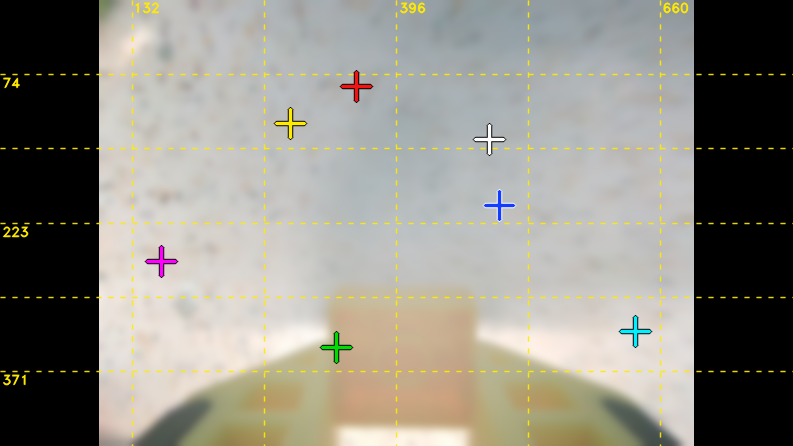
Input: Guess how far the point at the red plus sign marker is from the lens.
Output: About 97 mm.
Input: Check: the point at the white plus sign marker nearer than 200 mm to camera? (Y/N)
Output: Y.
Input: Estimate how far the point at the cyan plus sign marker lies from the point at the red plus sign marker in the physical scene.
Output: About 110 mm.
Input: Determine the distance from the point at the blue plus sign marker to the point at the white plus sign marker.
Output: About 19 mm.
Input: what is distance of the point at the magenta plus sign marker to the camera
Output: About 107 mm.
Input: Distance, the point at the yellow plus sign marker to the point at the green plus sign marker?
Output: About 60 mm.
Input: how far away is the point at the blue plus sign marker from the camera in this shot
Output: About 103 mm.
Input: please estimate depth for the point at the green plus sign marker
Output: About 85 mm.
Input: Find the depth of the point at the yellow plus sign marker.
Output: About 99 mm.
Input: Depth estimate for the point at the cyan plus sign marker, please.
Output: About 110 mm.
